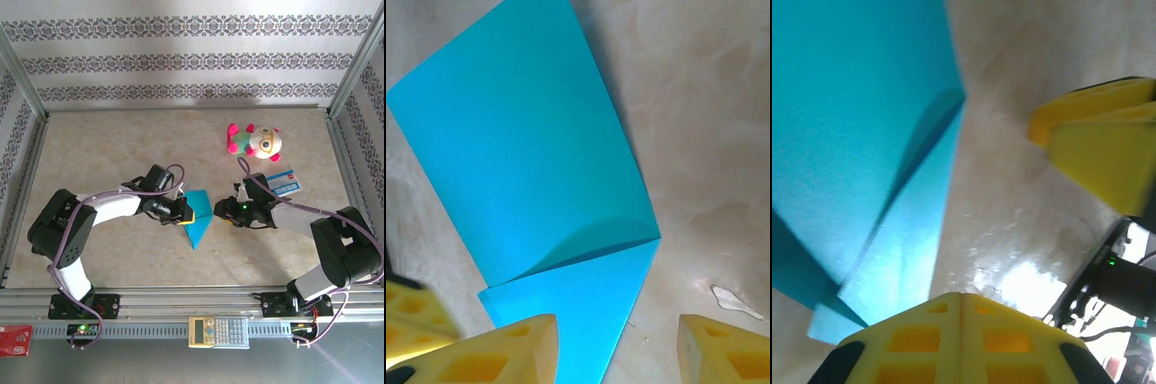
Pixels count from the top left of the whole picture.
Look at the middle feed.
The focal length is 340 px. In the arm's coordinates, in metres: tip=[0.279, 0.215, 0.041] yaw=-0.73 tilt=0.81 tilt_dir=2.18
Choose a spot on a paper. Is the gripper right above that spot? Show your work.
Paper: pixel (525, 155)
Going straight down, the gripper lands at: (685, 288)
Error right in the picture ≈ -0.065 m
Error up in the picture ≈ 0.040 m
Picture right, in the arm's axes = (cos(yaw), sin(yaw)) = (cos(-0.73), sin(-0.73)) = (0.745, -0.667)
Picture up, in the arm's axes = (-sin(yaw), cos(yaw)) = (0.667, 0.745)
Move = error right × picture right + error up × picture up = -0.065 × (0.745, -0.667) + 0.040 × (0.667, 0.745) = (-0.022, 0.073) m
Goal = tip + move = (0.279, 0.215) + (-0.022, 0.073) = (0.257, 0.288) m
Distance to move = √((-0.022)² + 0.073²) = 0.076 m
Lined up (within 0.02 m)? 0.076 ≥ 0.02, so no
